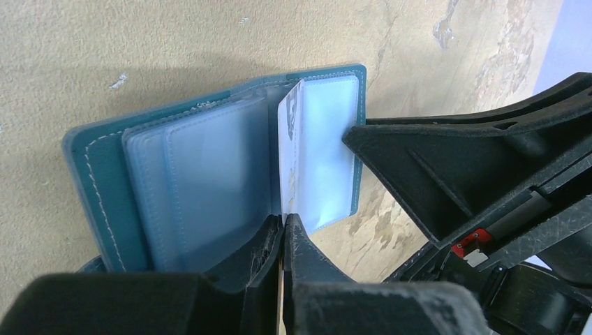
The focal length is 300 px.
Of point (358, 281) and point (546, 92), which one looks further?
point (358, 281)

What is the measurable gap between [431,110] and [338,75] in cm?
13.9

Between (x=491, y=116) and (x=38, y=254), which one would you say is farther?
(x=491, y=116)

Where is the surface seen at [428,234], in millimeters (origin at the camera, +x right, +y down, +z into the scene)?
(68, 34, 160)

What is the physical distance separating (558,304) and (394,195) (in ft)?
0.914

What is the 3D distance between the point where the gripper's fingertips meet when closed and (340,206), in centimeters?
6.3

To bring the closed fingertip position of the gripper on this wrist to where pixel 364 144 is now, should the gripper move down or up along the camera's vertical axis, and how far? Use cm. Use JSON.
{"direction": "up", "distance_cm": 4.0}

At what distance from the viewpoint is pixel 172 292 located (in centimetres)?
3.2

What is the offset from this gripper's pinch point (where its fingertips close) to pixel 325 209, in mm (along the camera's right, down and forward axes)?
(24, 0, 45)

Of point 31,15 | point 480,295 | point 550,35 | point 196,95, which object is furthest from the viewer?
point 550,35

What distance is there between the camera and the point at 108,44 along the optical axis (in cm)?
9.7

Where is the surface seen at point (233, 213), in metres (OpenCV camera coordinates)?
(-0.028, 0.018, 0.126)

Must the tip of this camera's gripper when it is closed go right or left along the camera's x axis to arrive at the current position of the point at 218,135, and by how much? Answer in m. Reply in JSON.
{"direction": "left", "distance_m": 0.022}

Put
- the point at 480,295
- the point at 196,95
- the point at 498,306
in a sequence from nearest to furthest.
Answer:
the point at 196,95, the point at 498,306, the point at 480,295

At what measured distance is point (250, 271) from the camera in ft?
0.257

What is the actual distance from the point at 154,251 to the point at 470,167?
14.5cm

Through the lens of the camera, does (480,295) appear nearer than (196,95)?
No

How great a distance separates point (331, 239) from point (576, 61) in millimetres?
507

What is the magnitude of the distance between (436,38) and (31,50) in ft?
0.799

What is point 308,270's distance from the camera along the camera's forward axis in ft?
0.259

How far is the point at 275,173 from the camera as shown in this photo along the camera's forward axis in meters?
0.133

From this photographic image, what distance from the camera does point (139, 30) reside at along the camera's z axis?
0.333ft

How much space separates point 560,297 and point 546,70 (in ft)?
1.181

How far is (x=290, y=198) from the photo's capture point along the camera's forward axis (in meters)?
0.141

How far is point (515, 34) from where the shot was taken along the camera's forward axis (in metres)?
0.342

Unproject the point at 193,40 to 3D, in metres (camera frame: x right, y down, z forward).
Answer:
(-0.041, -0.050, 0.114)

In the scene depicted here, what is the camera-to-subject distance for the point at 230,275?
74 millimetres
